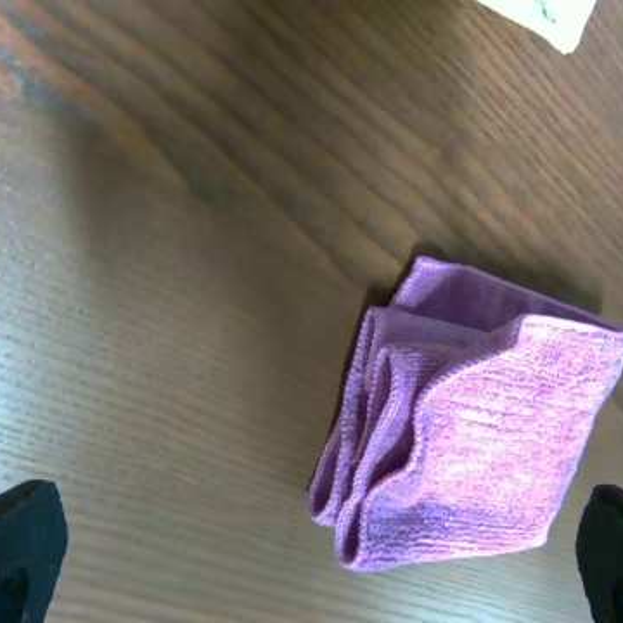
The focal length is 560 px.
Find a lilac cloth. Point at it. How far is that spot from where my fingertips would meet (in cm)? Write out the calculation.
Where the fingertips would meet: at (309, 511), depth ≈ 9.5 cm
Lilac cloth: at (487, 366), depth ≈ 22.5 cm
Ahead = object depth − fingertip depth = 22.5 − 9.5 = 13.0 cm
Right of the fingertips ≈ 7.0 cm
Down from the fingertips ≈ -1.2 cm
Straight-line distance = √(ahead² + right² + down²) = √(13.0² + 7.0² + (-1.2)²) = 14.8 cm
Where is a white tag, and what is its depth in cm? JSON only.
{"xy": [559, 25], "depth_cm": 23.4}
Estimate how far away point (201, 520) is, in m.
0.24
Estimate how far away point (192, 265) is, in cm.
21.0
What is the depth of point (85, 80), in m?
0.18
